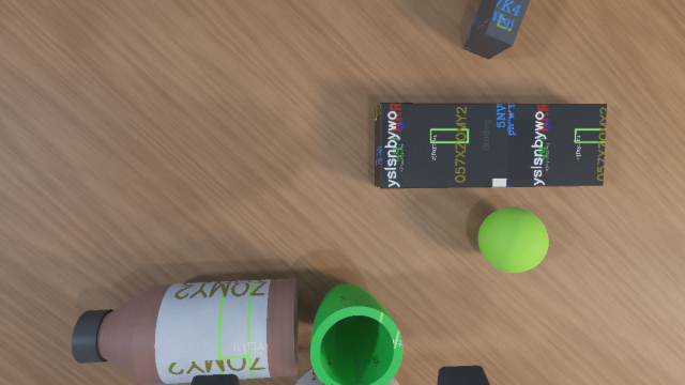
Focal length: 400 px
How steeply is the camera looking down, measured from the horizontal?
84°.

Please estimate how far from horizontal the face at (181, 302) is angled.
57°.

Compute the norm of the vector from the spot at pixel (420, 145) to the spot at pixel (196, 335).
17 cm.

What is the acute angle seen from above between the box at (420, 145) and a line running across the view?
0°.

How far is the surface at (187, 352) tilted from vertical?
90°.

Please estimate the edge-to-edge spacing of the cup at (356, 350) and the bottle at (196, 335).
1 cm.

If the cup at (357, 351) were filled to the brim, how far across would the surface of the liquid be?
4 cm.

